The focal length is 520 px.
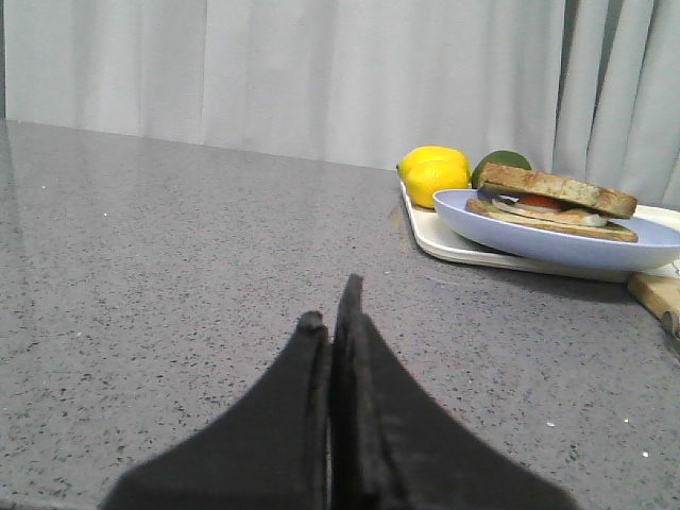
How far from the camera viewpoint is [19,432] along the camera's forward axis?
0.218m

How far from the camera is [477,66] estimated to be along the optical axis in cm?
74.1

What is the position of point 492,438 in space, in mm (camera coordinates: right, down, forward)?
(72, 98, 249)

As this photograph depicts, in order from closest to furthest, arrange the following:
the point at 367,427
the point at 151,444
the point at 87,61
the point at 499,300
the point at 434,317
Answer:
the point at 367,427
the point at 151,444
the point at 434,317
the point at 499,300
the point at 87,61

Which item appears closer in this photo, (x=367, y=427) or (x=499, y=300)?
(x=367, y=427)

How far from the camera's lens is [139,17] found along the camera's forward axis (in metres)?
0.728

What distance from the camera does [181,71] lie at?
0.751 meters

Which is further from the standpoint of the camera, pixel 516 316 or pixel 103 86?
pixel 103 86

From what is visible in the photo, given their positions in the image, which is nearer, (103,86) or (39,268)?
(39,268)

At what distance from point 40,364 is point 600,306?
15.01 inches

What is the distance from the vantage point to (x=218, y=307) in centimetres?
33.4

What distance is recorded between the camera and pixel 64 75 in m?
0.760

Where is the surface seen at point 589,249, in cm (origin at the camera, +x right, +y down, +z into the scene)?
(18.4, 1.3, 38.9)

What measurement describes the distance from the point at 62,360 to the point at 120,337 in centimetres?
3.2

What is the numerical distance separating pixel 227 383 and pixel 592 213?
0.370 metres

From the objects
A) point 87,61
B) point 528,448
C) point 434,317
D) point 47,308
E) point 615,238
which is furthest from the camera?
point 87,61

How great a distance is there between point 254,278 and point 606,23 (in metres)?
0.638

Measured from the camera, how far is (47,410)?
0.761 ft

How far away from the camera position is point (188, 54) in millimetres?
743

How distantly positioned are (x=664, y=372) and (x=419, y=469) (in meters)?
0.332

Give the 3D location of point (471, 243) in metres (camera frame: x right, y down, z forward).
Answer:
(0.125, 0.012, 0.500)

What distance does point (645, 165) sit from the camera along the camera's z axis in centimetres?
78.5

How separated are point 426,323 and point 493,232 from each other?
0.379ft
